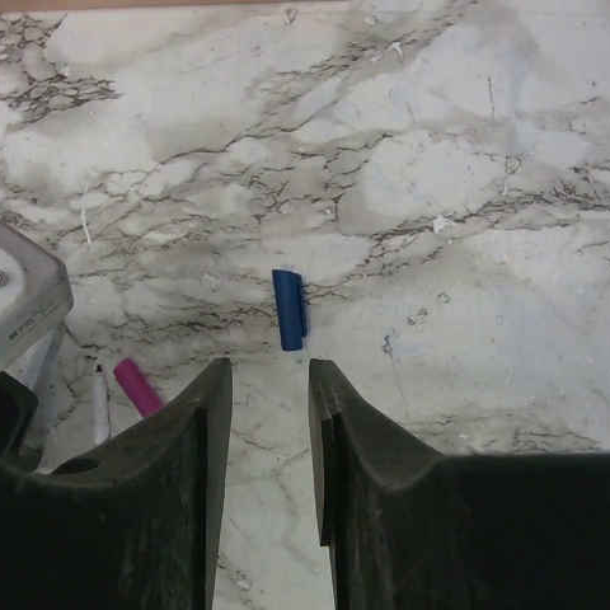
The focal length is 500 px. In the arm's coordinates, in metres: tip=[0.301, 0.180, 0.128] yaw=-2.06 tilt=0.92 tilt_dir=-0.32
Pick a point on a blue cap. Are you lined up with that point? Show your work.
Blue cap: at (289, 309)
Where the gripper would land, going straight down: (323, 347)
Offset right in the image: about -0.016 m
Offset up in the image: about 0.020 m
Image right, in the arm's axes = (cos(yaw), sin(yaw)) = (cos(-2.06), sin(-2.06)) = (-0.470, -0.883)
Image up, in the arm's axes = (-sin(yaw), cos(yaw)) = (0.883, -0.470)
Move = offset right * image right + offset up * image up = -0.016 * (-0.470, -0.883) + 0.020 * (0.883, -0.470) = (0.025, 0.005) m
Goal = tip + move = (0.301, 0.180) + (0.025, 0.005) = (0.326, 0.185) m
Distance to move = sqrt(0.025^2 + 0.005^2) = 0.025 m
Lined up (within 0.02 m)? 0.025 >= 0.02, so no
